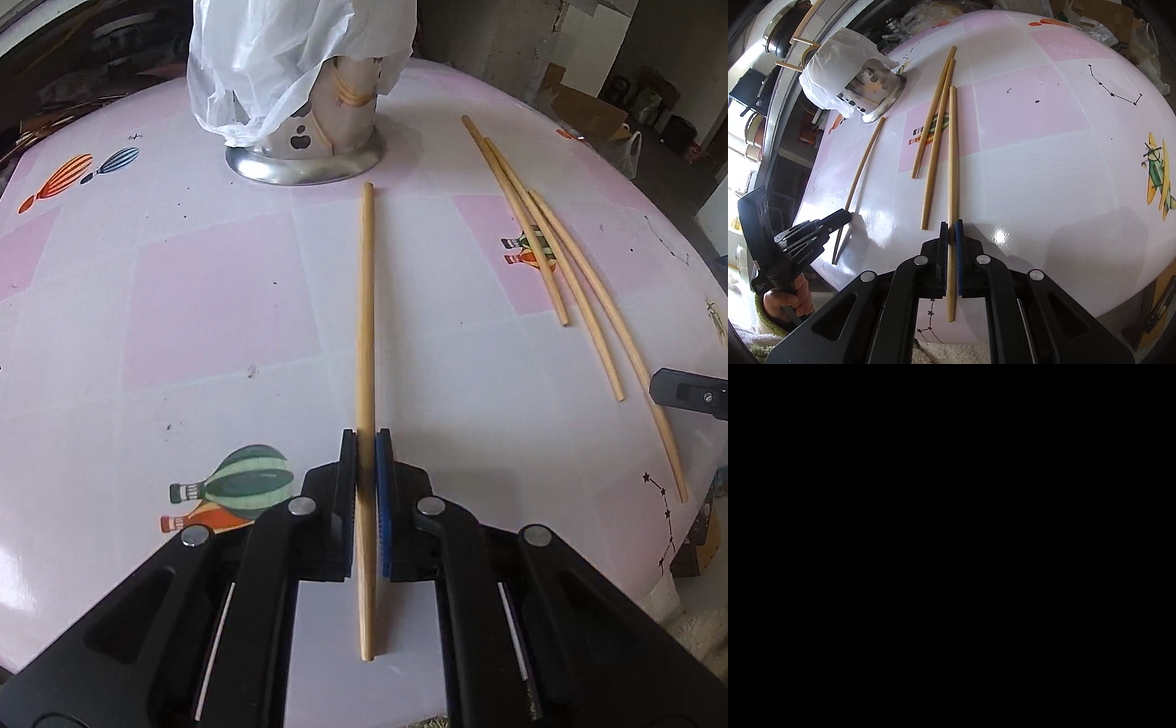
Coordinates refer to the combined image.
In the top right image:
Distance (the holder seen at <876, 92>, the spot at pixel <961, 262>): 27.3 cm.
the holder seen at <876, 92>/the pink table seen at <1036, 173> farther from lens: The holder.
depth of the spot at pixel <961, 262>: 8.3 cm.
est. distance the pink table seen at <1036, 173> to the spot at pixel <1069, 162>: 2.8 cm.
